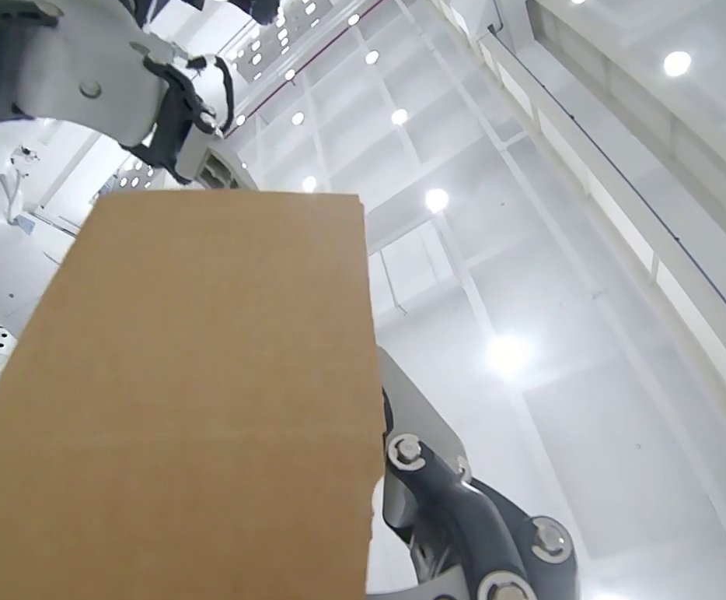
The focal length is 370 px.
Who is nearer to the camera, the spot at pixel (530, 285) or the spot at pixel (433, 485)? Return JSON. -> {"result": "spot at pixel (433, 485)"}
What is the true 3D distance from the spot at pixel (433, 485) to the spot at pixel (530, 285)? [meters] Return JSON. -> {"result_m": 5.5}
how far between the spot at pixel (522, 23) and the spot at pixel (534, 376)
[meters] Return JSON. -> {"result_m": 5.7}
